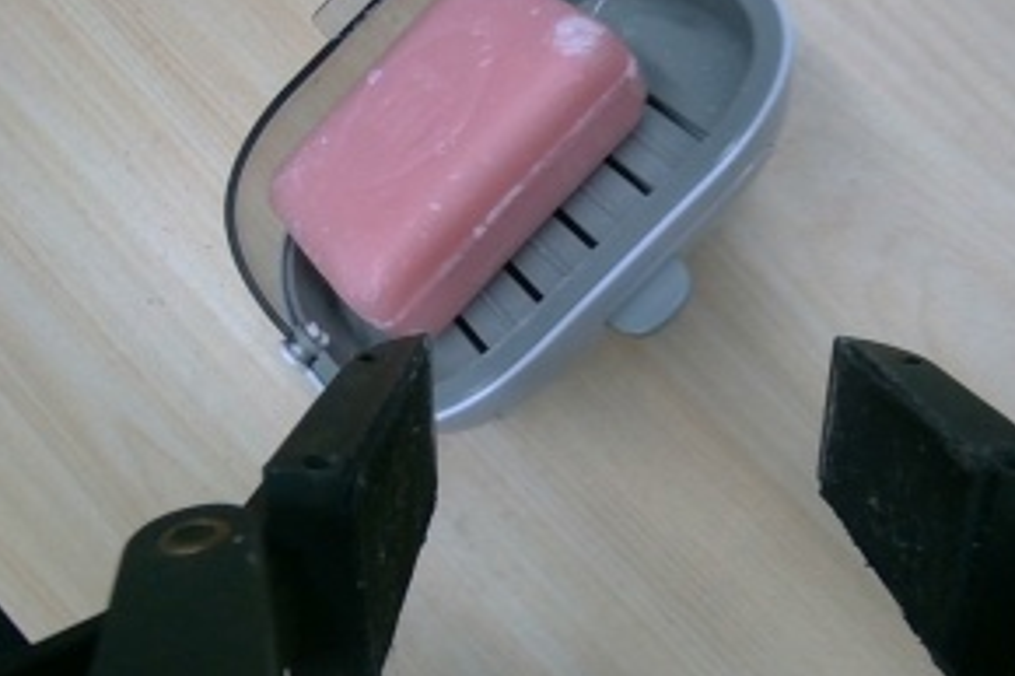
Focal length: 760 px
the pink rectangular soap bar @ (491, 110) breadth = 52 millimetres
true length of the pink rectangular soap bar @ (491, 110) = 79 millimetres
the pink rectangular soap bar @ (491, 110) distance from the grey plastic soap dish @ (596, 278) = 42 millimetres
